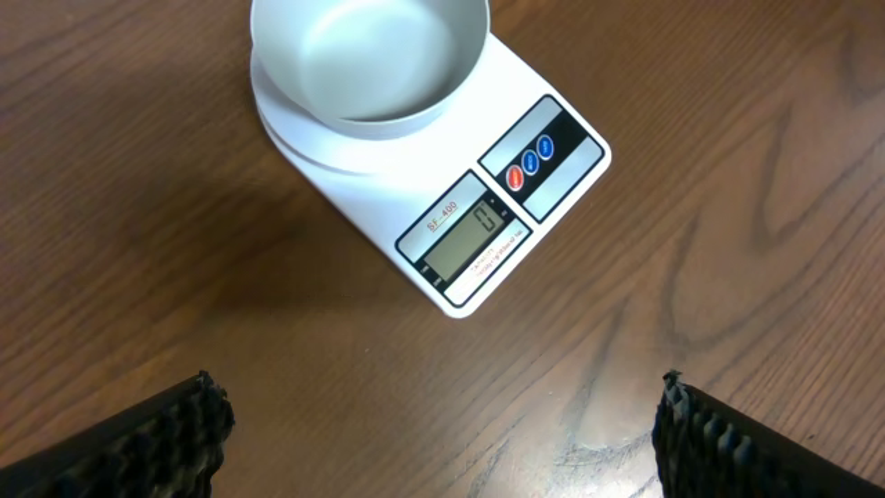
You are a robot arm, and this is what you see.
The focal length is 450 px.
What is the lateral distance, with direction, from the gripper tips to the display? [metres] -> Right 0.021 metres.
Relative to the gripper, is the red button on the left? True or false? -> False.
Please report the distance between the fingertips and the white scale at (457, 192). [metres] -> 0.190 metres.
